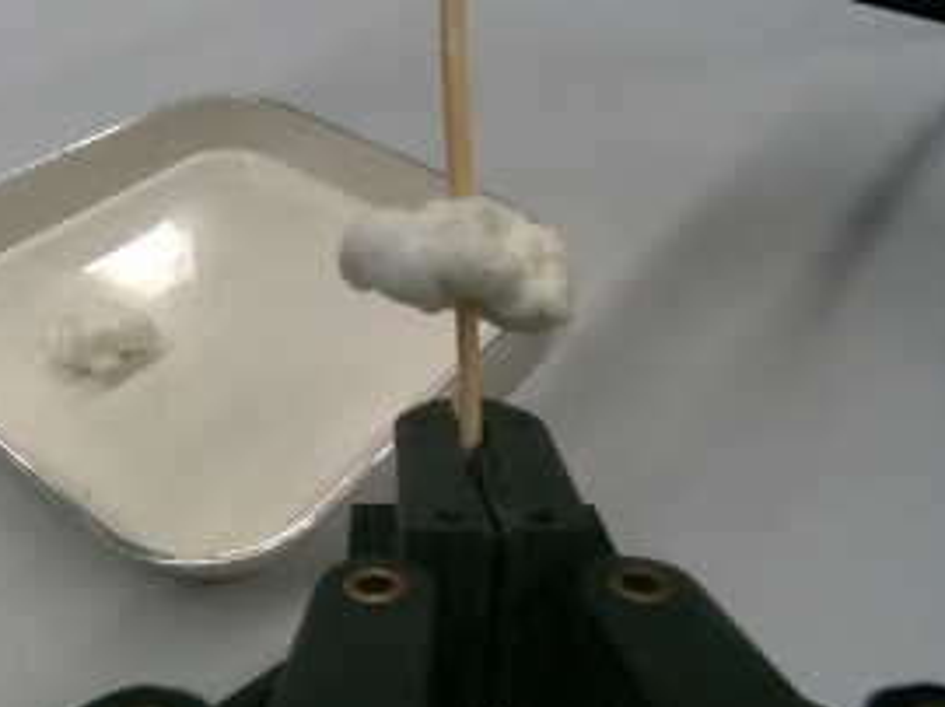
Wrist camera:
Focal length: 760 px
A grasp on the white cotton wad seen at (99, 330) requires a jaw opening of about 23 mm.
